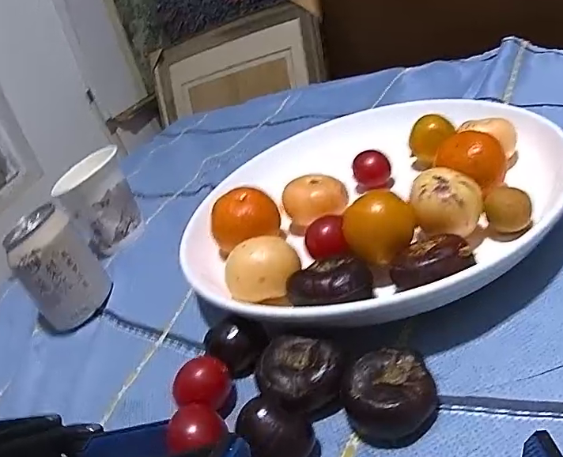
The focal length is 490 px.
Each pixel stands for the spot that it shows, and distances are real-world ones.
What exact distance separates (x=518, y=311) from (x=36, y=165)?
1.51 metres

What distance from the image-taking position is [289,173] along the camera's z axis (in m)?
0.40

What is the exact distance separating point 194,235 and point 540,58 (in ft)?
1.42

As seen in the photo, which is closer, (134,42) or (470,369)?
(470,369)

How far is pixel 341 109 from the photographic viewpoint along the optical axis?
54.9 cm

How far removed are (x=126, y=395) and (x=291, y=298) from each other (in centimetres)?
12.3

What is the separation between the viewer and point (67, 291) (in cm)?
35.2

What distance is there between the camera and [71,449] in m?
0.18

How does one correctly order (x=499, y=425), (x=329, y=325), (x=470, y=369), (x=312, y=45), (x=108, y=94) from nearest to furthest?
(x=499, y=425) → (x=470, y=369) → (x=329, y=325) → (x=312, y=45) → (x=108, y=94)

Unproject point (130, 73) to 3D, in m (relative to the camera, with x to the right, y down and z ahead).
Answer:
(-0.558, -0.562, 1.638)

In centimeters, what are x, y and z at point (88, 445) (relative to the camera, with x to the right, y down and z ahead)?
(-8.8, 8.8, 18.6)

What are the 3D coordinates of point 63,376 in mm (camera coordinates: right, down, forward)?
(-163, 98, 319)

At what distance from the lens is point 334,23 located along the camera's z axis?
1307 millimetres

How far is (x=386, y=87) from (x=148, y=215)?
30.4 cm

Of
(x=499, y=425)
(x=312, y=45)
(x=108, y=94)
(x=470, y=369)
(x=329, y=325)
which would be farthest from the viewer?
(x=108, y=94)

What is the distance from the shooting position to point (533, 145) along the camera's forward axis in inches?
11.53

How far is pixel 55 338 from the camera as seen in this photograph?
0.37 metres

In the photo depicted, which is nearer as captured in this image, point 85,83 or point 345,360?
point 345,360

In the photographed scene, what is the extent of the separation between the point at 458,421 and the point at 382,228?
0.10 m

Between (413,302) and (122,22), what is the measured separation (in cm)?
171.3

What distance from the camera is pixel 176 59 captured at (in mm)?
1581

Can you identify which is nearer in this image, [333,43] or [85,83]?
[333,43]

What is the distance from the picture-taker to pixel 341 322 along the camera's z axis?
0.692 feet
